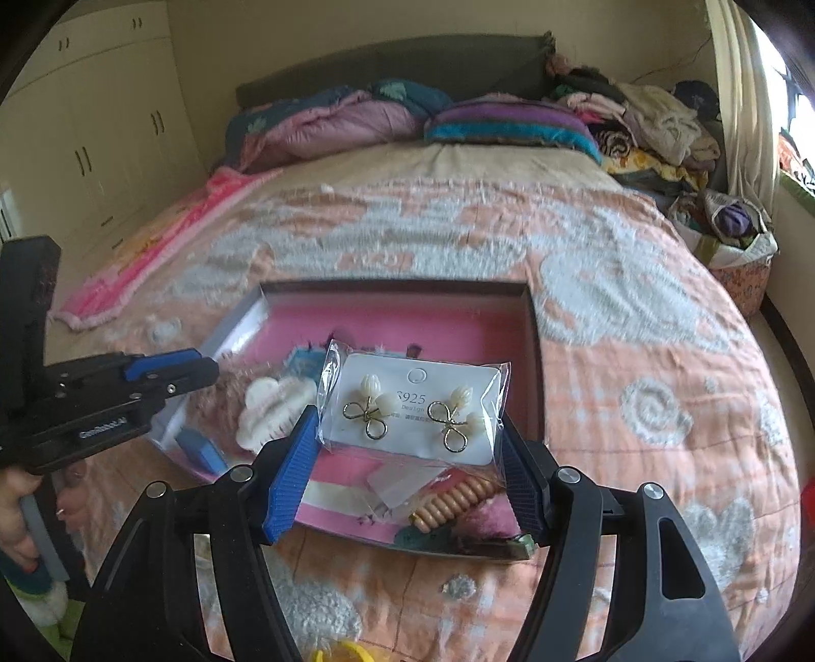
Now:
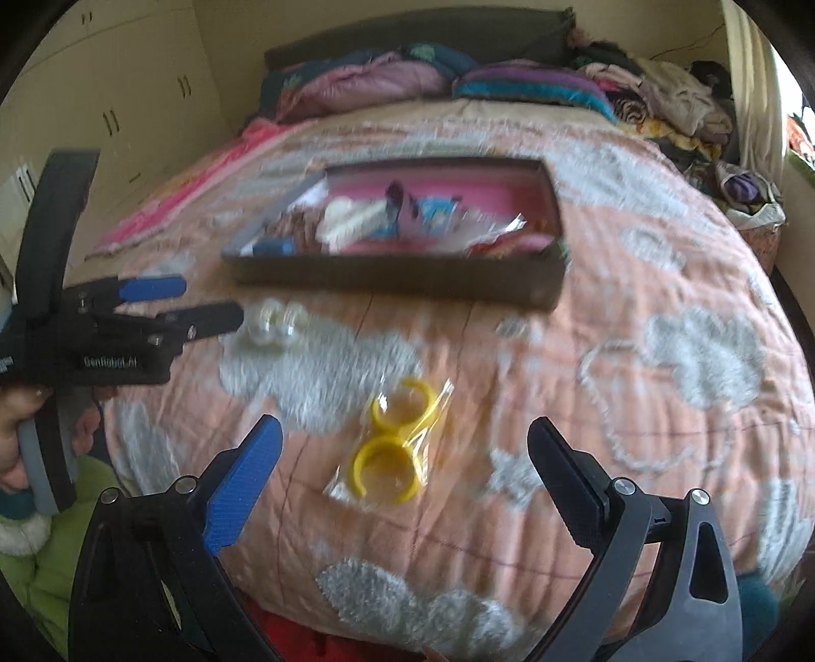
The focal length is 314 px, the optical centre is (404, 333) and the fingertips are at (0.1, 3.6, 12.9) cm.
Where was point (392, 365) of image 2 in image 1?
[332, 617]
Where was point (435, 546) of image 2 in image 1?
out of view
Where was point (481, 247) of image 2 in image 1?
[436, 486]
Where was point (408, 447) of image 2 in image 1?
out of view
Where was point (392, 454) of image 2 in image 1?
out of view
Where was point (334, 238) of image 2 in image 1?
[257, 447]
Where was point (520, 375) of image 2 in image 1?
[460, 644]
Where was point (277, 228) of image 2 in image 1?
[199, 407]
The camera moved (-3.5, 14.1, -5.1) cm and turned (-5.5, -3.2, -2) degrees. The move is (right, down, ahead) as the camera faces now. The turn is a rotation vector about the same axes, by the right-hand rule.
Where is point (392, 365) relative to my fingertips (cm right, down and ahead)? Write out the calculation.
Match in image 1: (332, 617)
Lens distortion: too large to triangulate
Estimated depth ≈ 19.9 cm
Right of the camera = (x - centre x) · depth / focal length = (392 - 404) · 19.9 / 314 = -0.8 cm
Down from the camera = (y - centre y) · depth / focal length = (365 - 333) · 19.9 / 314 = 2.0 cm
Offset = (right, down, depth) - fingertips = (-0.8, 2.0, 19.9) - (0.1, 3.6, 12.9) = (-0.9, -1.6, 7.0) cm
Between the fingers? no
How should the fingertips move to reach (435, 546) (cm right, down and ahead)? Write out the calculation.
Match in image 1: out of view, so can't triangulate
Estimated depth ≈ 12.8 cm
Right of the camera ≈ 1.5 cm
Down from the camera ≈ 10.5 cm
Offset = (right, down, depth) - fingertips = (1.5, 10.5, 12.8) - (0.1, 3.6, 12.9) = (1.4, 6.9, -0.1) cm
Between the fingers? no
